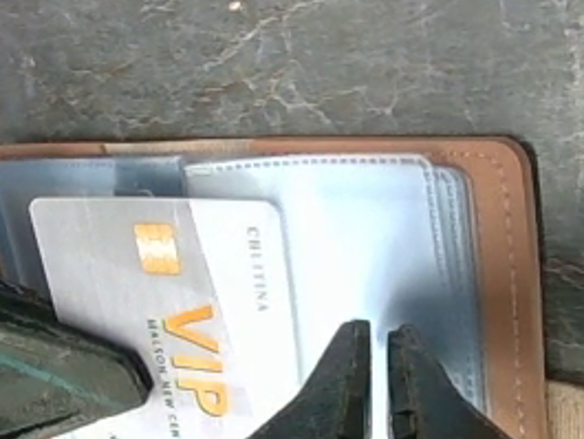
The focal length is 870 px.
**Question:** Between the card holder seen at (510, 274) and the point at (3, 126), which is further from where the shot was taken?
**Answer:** The point at (3, 126) is deeper.

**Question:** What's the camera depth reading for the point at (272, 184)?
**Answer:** Depth: 0.167 meters.

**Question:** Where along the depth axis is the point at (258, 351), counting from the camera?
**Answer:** Its depth is about 0.179 meters.

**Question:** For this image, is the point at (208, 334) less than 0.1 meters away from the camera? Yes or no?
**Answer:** no

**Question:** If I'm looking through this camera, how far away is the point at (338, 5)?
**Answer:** About 0.148 meters from the camera.

